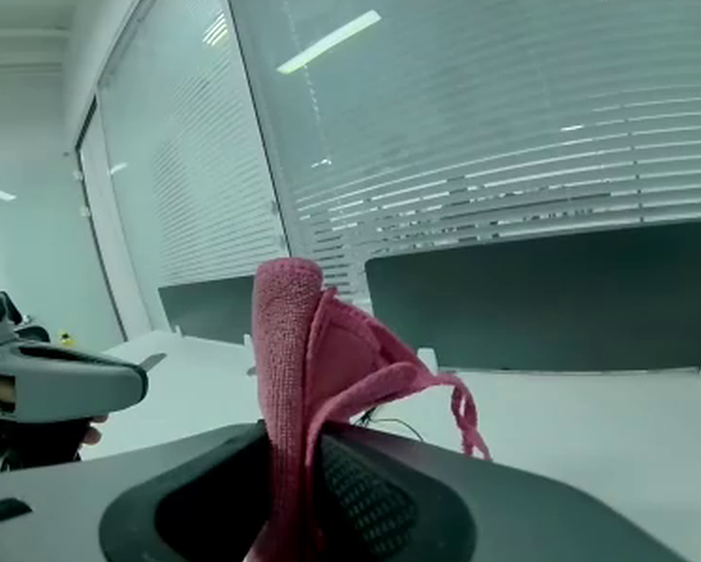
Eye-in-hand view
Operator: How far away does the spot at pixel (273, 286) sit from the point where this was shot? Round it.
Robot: about 0.11 meters
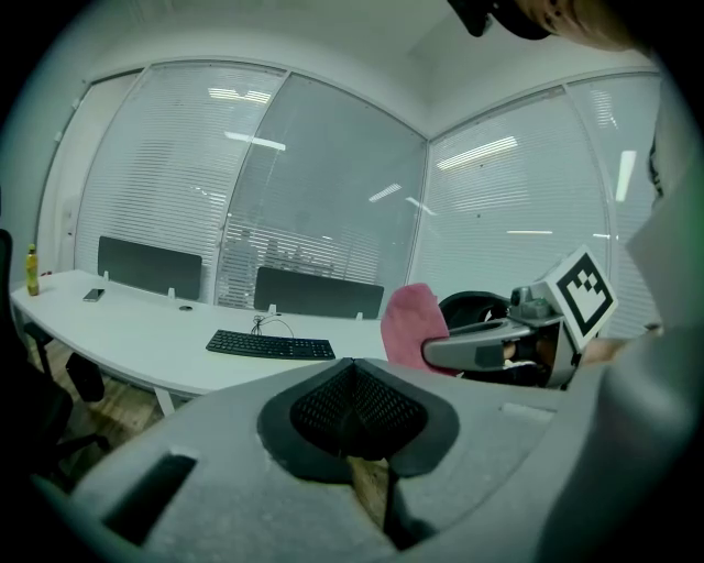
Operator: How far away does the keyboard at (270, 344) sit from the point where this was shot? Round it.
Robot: about 0.54 meters
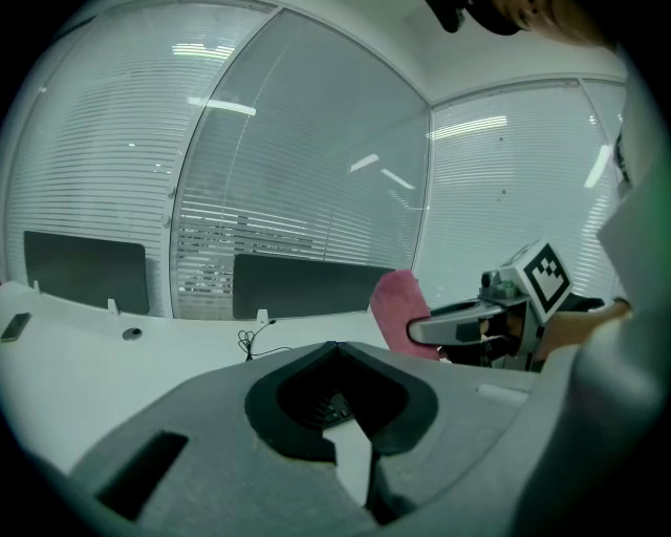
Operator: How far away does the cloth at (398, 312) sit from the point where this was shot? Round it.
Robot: about 0.17 meters
